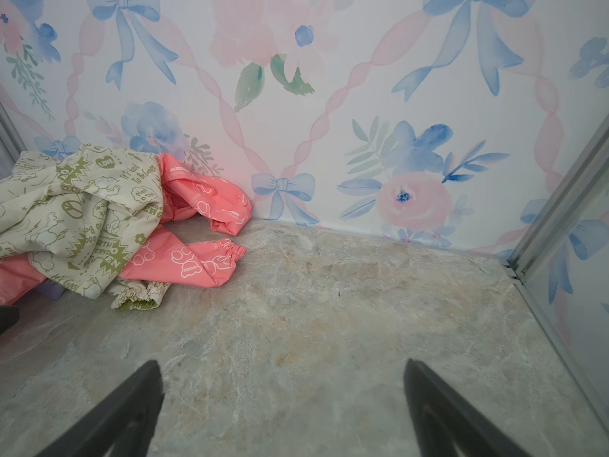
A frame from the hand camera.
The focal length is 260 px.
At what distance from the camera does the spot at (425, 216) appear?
The spot at (425, 216) sits about 55.3 cm away.
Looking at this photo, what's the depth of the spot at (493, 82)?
The spot at (493, 82) sits about 41.7 cm away.
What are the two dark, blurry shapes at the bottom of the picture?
They are the fingers of the gripper.
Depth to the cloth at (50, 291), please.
Maybe 36.9 cm.
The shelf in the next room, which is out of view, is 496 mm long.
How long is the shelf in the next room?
496 mm
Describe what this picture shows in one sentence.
A pile of cream and coral patterned fabric items lies at the left of a marbled surface, in front of a wall decorated with flowers and bows.
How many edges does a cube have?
Twelve edges
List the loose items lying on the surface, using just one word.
Clothes
